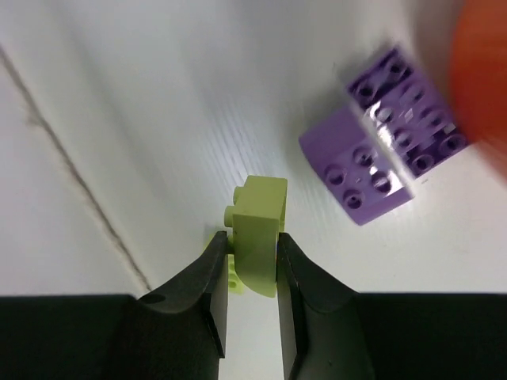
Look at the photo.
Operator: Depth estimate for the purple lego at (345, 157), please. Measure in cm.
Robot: Approximately 15 cm.
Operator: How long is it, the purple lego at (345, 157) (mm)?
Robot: Roughly 56 mm at its longest.
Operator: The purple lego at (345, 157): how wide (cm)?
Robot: Somewhere near 3 cm.
